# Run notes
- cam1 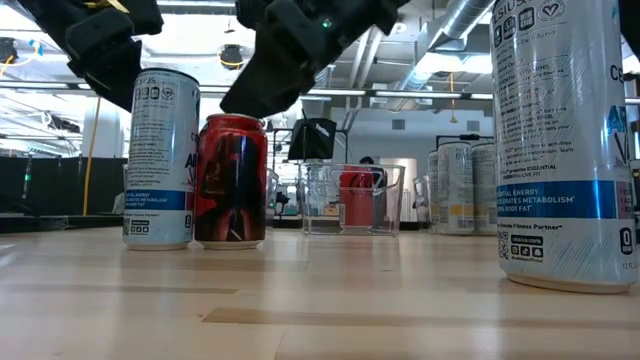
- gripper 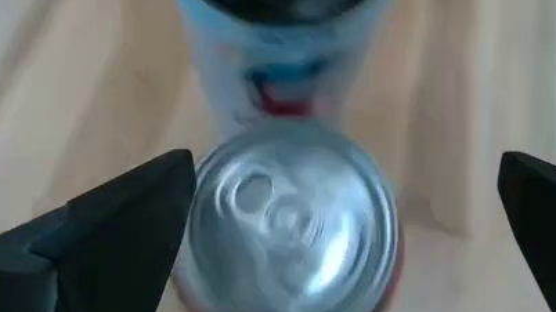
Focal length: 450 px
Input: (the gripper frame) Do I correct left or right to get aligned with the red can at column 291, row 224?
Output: Left
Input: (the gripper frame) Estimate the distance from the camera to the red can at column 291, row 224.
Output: 10.7 centimetres
